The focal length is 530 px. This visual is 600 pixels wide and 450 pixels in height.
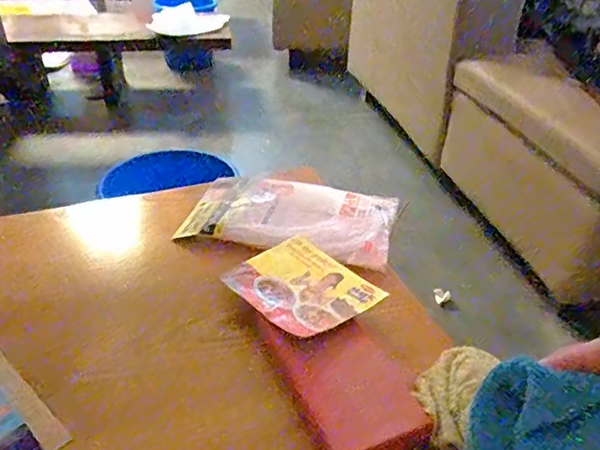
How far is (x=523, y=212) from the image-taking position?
40.26 inches

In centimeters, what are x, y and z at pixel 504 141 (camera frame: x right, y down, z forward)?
(41.0, -16.8, 107.3)

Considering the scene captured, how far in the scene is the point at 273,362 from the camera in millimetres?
441

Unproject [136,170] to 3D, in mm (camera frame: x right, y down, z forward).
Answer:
(-317, -106, 1022)

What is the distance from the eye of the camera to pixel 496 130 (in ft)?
3.585

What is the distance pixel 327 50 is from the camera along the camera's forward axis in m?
1.896

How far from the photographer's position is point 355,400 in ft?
1.335

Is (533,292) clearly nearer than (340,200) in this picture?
No

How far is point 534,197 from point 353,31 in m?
0.997

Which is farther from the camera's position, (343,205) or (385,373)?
(343,205)

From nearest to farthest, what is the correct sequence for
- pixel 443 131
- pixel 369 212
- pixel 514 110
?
pixel 369 212
pixel 514 110
pixel 443 131

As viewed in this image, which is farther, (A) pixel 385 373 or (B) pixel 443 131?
(B) pixel 443 131

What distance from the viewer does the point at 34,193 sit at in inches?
69.31

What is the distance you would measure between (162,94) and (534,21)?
1.203 meters

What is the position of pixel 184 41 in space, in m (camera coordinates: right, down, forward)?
(-0.380, -0.605, 1.744)

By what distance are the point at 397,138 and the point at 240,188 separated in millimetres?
984

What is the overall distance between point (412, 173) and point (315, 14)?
731 millimetres

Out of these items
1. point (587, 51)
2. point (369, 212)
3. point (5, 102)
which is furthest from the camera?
point (5, 102)

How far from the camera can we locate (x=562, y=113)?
93.9 cm

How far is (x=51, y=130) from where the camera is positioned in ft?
5.912

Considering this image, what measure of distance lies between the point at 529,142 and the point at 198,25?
1.163 metres

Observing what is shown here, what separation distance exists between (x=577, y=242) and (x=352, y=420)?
2.329 ft

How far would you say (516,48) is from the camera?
1181mm
